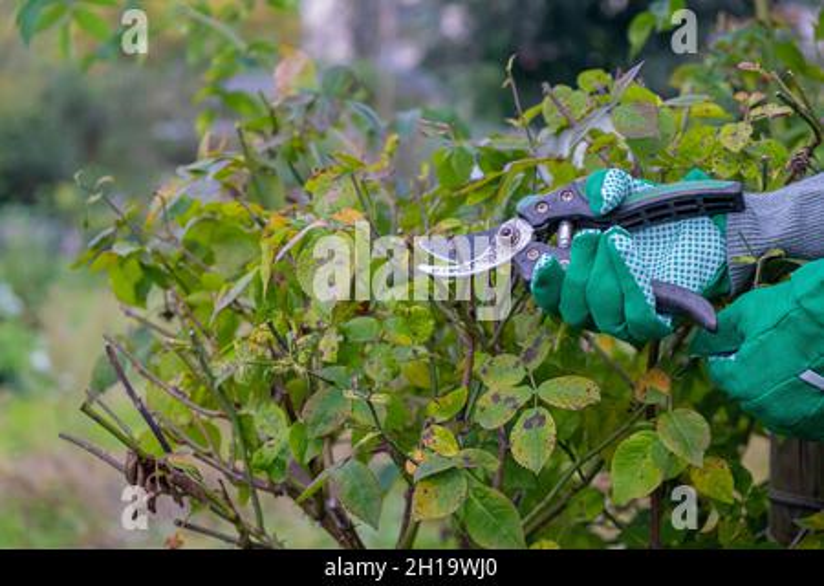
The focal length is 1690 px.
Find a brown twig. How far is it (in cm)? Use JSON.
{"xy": [162, 383], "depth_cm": 120.9}
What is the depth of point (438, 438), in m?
1.07
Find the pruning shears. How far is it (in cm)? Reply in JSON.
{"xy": [575, 213], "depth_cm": 106.6}
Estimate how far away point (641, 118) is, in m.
1.12
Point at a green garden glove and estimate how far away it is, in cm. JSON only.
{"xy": [628, 266], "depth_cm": 100.9}
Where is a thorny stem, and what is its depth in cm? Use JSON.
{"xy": [235, 427], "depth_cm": 120.2}
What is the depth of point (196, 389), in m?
1.26
